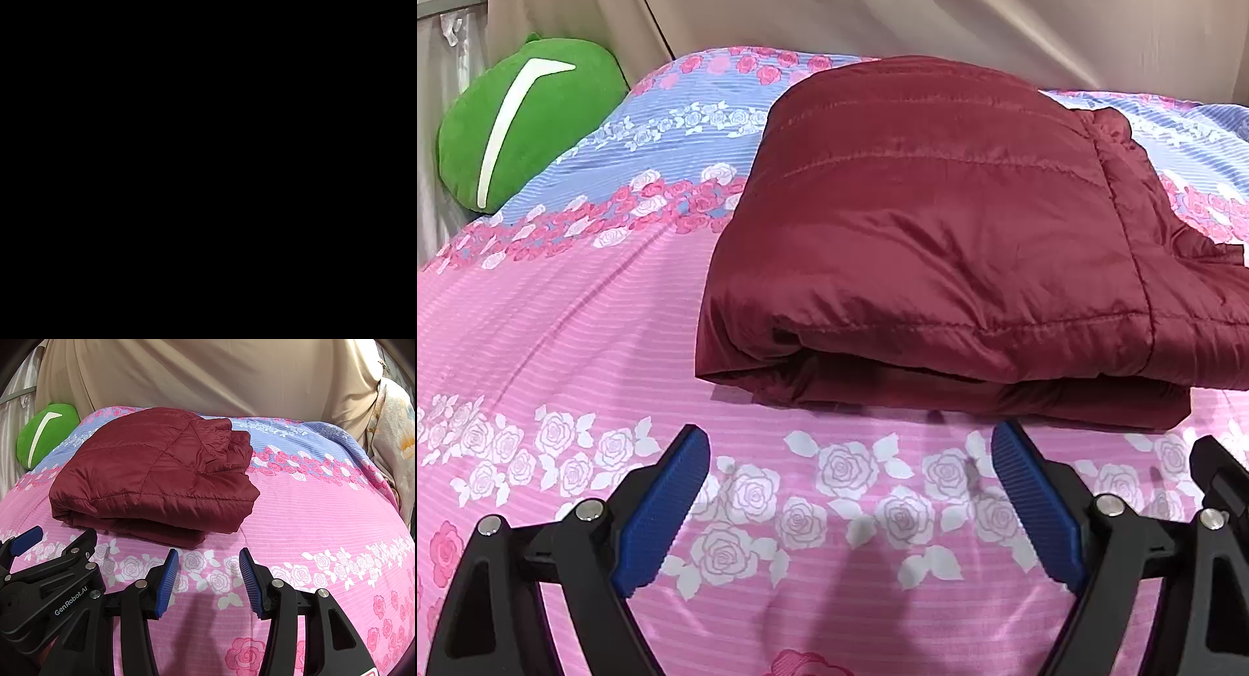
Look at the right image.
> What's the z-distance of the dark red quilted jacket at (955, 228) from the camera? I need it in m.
Estimated at 0.127 m.
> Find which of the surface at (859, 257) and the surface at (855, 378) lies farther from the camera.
Farther: the surface at (855, 378)
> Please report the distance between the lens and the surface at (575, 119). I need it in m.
I'd say 0.474 m.
